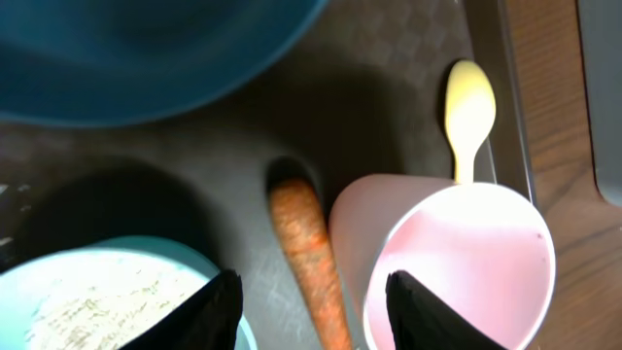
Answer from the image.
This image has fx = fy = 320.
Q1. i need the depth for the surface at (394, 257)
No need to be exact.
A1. 0.18 m

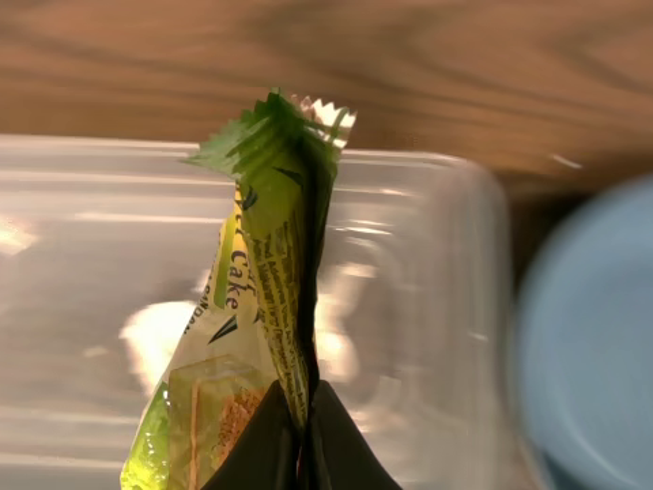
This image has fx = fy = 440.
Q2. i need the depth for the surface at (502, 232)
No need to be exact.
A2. 0.27 m

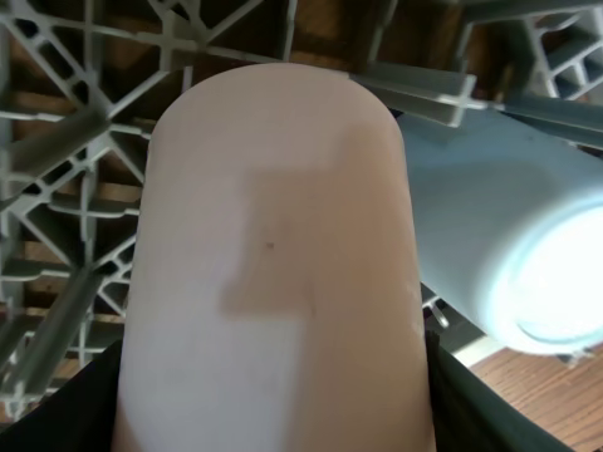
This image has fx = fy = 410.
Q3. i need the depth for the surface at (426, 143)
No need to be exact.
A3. 0.15 m

